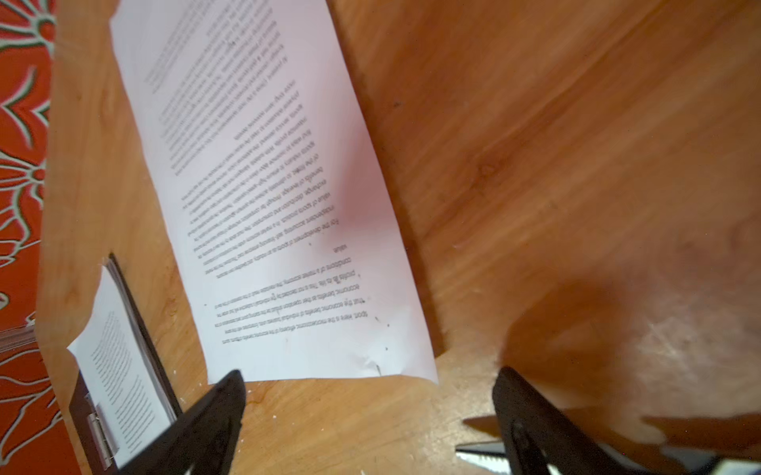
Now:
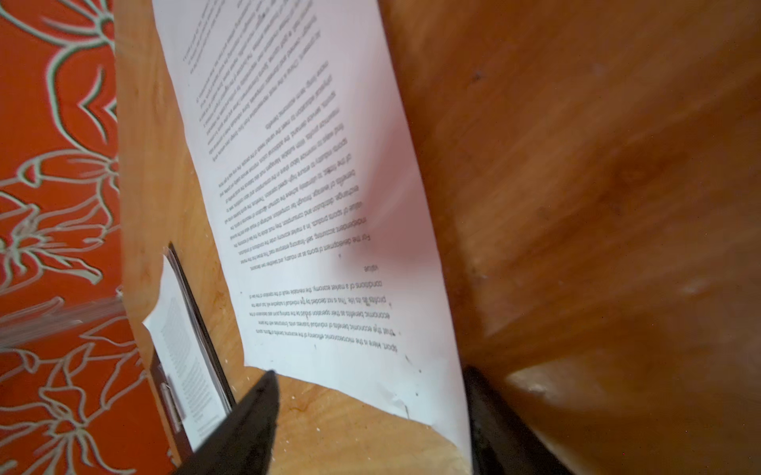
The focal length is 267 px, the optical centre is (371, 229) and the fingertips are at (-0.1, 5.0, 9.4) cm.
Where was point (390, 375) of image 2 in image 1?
[361, 341]
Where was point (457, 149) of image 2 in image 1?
[386, 155]
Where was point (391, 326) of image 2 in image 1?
[361, 295]
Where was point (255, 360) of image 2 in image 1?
[219, 372]
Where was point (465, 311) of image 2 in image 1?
[416, 263]
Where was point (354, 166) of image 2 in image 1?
[322, 163]
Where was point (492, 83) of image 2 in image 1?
[407, 109]
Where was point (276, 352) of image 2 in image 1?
[244, 358]
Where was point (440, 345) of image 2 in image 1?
[404, 295]
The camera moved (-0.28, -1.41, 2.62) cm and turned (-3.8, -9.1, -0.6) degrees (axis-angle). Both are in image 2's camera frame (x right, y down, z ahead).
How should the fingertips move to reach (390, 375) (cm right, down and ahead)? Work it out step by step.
Match in image 1: (361, 341)
Lens distortion: small
Without the rotation = (361, 341) rotated by (3.8, 9.1, 0.6) degrees = (402, 321)
Parallax in y = 321 − 375 = -54 px
Pixels from centre = 321 − 229 = 92 px
Depth = (focal length × move down − pixels from centre × move ahead) ÷ parallax = (267 × (-1.41) − 92 × 2.62) ÷ (-54) = (-376.47 − 241.04) ÷ (-54) = -617.51 ÷ (-54) = 11.4 cm
Right of the camera ≈ 0.8 cm
Down from the camera ≈ 5.8 cm
From the fingertips = (right, down, depth) − fingertips = (0.8, 5.8, 11.4) − (-0.1, 5.0, 9.4) = (0.9, 0.8, 2.0) cm
Would closing now pinch that exact spot? maybe
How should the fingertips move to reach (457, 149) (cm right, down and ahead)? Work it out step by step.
Match in image 1: (386, 155)
Lens distortion: small
Without the rotation = (386, 155) rotated by (3.8, 9.1, 0.6) degrees = (431, 134)
Parallax in x = 431 − 457 = -26 px
Pixels from centre = 431 − 371 = 60 px
Depth = (focal length × move right − pixels from centre × move ahead) ÷ parallax = (267 × (-0.28) − 60 × 2.62) ÷ (-26) = (-74.76 − 157.2) ÷ (-26) = -231.96 ÷ (-26) = 8.9 cm
Right of the camera ≈ 2.9 cm
Down from the camera ≈ -2.5 cm
From the fingertips = (right, down, depth) − fingertips = (2.9, -2.5, 8.9) − (-0.1, 5.0, 9.4) = (3.0, -7.5, -0.5) cm
Would closing now pinch that exact spot? no
